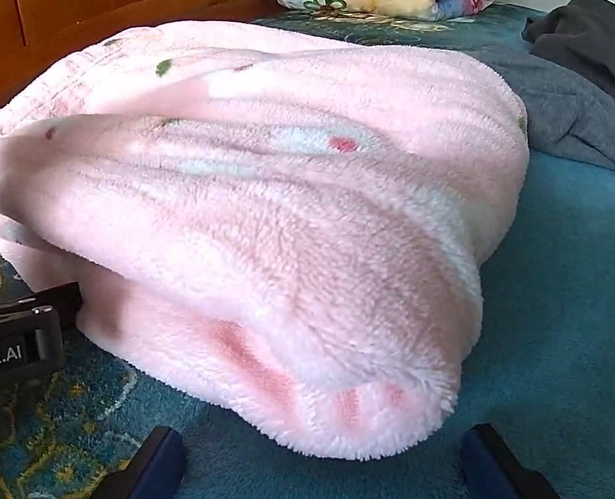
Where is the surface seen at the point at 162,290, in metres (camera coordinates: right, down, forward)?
(-0.036, 0.009, 0.095)

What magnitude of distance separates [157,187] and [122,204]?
1.1cm

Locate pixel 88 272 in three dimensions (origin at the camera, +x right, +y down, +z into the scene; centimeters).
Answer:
(-8.9, 0.6, 14.7)

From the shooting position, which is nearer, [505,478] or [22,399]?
[505,478]

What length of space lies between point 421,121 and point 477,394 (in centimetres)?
9.0

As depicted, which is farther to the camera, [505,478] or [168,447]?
[168,447]

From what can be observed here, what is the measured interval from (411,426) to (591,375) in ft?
0.289

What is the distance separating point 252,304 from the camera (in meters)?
0.079

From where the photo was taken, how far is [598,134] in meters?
0.229

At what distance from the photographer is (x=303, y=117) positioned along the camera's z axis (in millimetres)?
133

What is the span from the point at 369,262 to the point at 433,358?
0.022m

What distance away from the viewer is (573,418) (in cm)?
10.0

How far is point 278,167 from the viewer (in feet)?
0.344

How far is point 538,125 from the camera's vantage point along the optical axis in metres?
0.243

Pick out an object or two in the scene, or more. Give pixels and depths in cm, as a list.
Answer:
- teal blanket (586,398): 10.5 cm
- dark grey garment (600,68): 26.5 cm

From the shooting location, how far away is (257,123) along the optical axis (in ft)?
0.448

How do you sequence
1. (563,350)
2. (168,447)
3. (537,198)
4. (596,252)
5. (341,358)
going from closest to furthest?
1. (341,358)
2. (168,447)
3. (563,350)
4. (596,252)
5. (537,198)

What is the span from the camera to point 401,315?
0.235 ft
